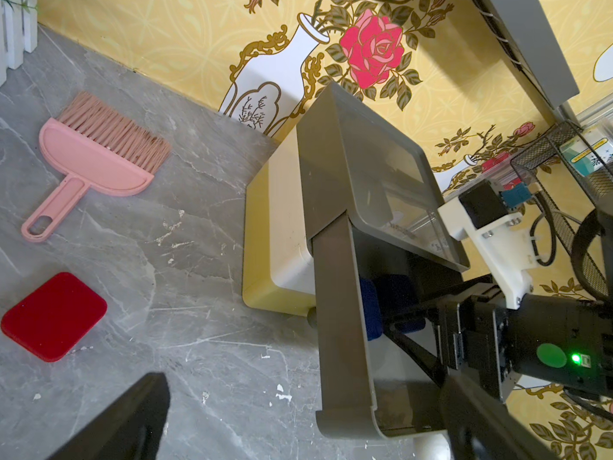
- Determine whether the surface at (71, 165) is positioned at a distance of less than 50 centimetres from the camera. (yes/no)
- yes
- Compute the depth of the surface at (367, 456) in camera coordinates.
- 40.4 centimetres
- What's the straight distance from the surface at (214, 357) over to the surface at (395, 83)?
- 55.4 centimetres
